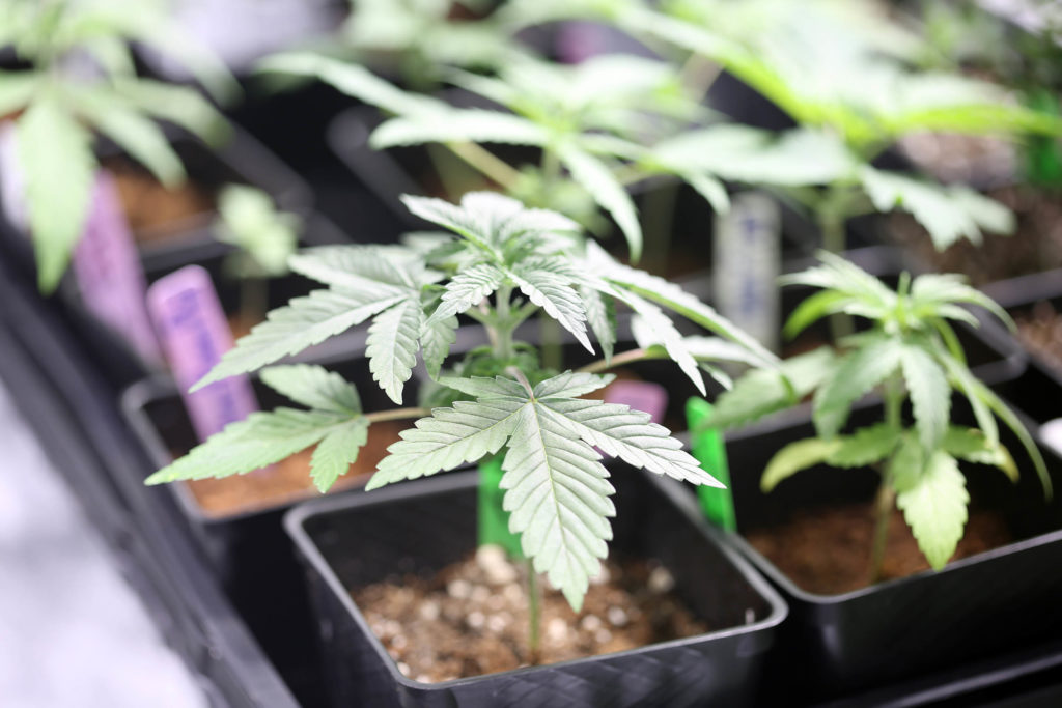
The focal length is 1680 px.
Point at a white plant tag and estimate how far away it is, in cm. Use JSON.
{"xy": [749, 266], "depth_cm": 54.9}
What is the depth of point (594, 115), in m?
0.476
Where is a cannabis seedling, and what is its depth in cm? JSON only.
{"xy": [483, 384], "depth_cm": 36.5}
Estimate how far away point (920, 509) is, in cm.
39.8
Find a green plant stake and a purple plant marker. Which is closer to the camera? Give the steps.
Green plant stake: pixel (710, 465), depth: about 43.2 cm
Purple plant marker: pixel (114, 271), depth: about 54.1 cm
Comparison: 43.2 < 54.1
Answer: green plant stake
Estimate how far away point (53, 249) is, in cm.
48.1
